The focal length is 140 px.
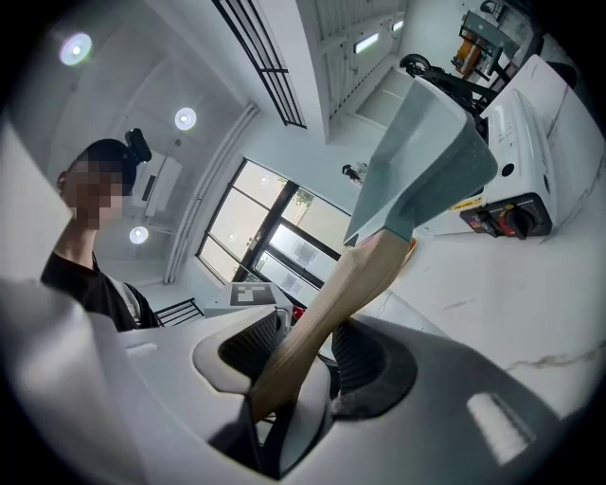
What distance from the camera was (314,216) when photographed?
336.1 cm

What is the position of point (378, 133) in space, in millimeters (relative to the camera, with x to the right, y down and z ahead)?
(1717, -2495, 2671)

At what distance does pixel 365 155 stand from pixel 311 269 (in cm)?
289.2

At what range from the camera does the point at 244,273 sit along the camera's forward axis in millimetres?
3731

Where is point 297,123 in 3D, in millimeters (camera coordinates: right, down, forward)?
(-175, -2840, 2934)

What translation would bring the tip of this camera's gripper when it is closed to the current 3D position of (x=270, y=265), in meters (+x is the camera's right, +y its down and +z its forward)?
(-0.884, 0.623, 3.474)

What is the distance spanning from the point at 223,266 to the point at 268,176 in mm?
2888

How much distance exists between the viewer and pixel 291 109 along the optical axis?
2.486 m

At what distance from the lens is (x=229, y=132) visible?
118.67 inches

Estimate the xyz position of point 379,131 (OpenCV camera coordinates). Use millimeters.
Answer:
(1749, -2553, 2662)

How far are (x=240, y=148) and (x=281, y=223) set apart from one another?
2.589m

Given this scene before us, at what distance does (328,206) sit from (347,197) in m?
0.532

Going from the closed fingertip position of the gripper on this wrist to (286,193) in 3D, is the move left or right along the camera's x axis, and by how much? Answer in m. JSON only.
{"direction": "left", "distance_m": 0.452}

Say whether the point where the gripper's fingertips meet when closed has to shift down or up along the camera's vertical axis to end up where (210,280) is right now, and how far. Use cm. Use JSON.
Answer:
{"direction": "down", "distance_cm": 116.4}

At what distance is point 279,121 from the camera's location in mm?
3200

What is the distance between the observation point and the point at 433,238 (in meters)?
0.316

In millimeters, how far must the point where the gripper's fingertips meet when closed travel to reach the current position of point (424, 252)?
404

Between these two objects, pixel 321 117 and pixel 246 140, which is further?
pixel 246 140

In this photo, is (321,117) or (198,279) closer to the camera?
(321,117)

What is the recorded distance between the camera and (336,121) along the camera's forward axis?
9.433 feet

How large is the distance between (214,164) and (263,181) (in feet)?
4.853

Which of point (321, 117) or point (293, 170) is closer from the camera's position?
point (321, 117)

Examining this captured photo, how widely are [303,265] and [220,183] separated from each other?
327.8cm

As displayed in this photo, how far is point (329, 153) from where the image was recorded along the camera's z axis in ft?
9.777

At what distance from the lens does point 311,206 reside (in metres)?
3.379
